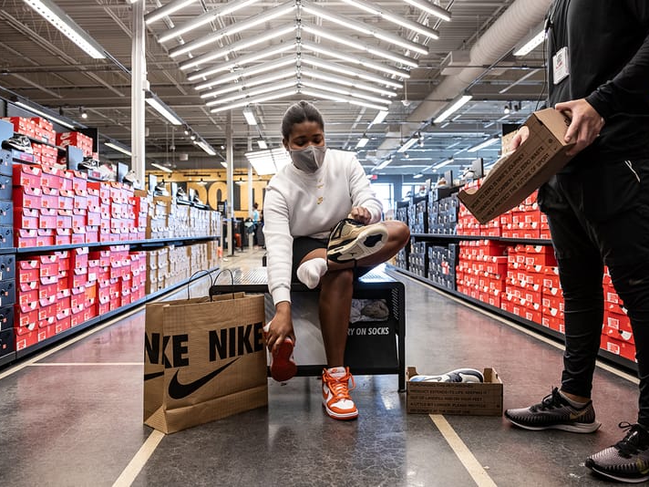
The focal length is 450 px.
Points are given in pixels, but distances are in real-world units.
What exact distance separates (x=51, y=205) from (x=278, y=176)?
6.69 feet

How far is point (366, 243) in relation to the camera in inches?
67.8

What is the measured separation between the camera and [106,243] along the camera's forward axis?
4.08 meters

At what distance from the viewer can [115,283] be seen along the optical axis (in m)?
4.25

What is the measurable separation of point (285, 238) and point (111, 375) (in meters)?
1.36

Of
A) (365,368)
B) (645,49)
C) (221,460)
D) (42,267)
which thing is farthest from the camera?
(42,267)

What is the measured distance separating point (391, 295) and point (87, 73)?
11829 mm

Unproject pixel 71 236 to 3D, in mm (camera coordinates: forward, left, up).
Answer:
(3502, 1969, 53)

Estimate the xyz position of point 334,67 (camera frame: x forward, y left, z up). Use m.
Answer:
(7.10, -0.15, 2.76)

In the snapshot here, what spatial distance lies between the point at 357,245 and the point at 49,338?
8.07 ft

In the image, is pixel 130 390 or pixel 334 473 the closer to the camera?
pixel 334 473

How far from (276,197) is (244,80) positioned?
6.71 metres

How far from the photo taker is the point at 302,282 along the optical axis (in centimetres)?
189

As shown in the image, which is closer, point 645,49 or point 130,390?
point 645,49

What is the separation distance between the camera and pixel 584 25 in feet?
4.43

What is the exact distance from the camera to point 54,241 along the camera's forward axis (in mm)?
3203

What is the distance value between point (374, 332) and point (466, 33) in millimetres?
9081

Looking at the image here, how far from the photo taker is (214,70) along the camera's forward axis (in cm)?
695

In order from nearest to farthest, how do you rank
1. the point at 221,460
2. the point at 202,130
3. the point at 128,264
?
the point at 221,460
the point at 128,264
the point at 202,130

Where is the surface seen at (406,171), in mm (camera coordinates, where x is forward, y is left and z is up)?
(26144, -4780, 4146)

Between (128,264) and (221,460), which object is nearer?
(221,460)

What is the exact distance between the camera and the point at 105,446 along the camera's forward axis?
1.58 m

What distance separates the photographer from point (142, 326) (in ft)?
12.8
